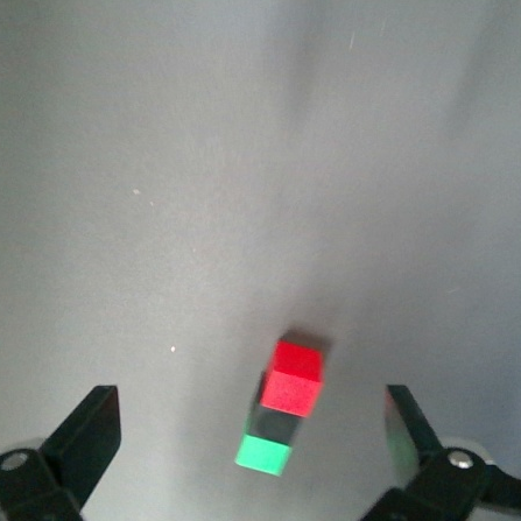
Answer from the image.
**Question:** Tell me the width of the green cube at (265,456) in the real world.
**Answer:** It's about 1.5 inches across.

